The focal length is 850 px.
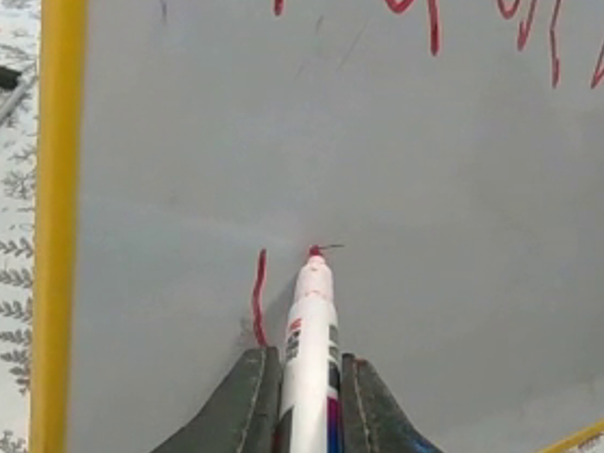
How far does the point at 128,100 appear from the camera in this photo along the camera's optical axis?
154 millimetres

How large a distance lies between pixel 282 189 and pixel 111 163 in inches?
1.69

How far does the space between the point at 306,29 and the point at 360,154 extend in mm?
35

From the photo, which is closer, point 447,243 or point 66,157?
point 66,157

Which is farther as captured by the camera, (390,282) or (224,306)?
(390,282)

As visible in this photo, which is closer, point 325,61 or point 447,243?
point 325,61

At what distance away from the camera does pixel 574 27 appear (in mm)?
239

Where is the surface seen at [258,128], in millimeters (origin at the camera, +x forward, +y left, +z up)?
(176, 9, 20)

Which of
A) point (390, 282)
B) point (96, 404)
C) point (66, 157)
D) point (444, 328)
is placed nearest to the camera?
point (66, 157)

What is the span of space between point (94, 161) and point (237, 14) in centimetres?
3.9

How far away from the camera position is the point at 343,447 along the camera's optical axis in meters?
0.113

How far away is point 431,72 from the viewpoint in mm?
206

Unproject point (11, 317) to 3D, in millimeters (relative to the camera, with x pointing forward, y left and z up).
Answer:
(356, 121, -38)

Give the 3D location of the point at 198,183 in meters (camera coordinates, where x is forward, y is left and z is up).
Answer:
(0.171, 0.021, 0.008)

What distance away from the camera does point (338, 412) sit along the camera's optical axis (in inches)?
4.93

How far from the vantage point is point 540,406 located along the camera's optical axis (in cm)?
31.3

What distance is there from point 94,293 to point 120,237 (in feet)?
0.039

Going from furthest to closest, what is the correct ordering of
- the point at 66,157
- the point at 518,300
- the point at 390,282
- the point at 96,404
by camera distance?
1. the point at 518,300
2. the point at 390,282
3. the point at 96,404
4. the point at 66,157

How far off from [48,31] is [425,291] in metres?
0.130

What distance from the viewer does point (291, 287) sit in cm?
19.8

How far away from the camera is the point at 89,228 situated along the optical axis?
157 millimetres

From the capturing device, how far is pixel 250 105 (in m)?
0.173
